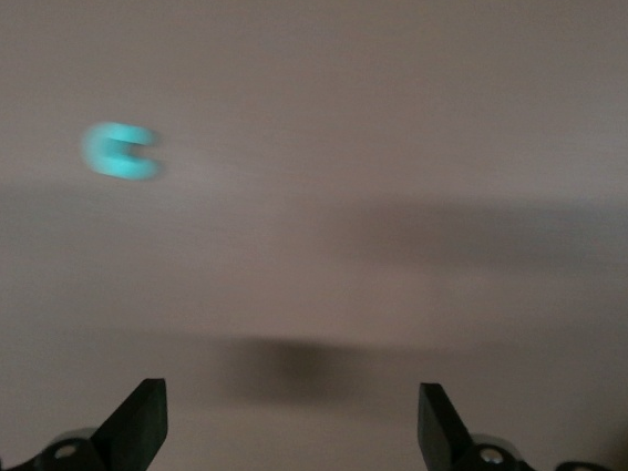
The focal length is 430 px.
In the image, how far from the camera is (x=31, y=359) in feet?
0.717

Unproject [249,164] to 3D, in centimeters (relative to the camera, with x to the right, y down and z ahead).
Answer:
(-3.0, -3.4, 20.5)

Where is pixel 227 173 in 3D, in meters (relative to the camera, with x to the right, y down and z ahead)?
(-0.041, -0.030, 0.206)

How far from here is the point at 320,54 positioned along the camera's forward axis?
7.87 inches

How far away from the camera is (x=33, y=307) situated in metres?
0.217

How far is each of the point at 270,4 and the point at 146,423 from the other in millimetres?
182

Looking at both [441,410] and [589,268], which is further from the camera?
[589,268]

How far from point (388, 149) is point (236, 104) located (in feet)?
0.244

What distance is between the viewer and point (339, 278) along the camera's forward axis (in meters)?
0.206

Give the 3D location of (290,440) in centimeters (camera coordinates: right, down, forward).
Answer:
(-1.2, 10.3, 21.3)

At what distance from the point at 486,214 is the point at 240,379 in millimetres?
144

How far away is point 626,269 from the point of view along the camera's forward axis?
0.198 metres

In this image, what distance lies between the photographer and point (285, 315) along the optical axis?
0.686ft

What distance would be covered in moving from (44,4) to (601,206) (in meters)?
0.280

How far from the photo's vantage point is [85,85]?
0.207 metres

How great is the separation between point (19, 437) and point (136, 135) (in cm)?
16.7

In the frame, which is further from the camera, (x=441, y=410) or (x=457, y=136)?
(x=457, y=136)

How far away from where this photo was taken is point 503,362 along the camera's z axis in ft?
0.671

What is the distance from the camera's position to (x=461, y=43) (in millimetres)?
196

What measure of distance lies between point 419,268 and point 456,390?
6.3cm
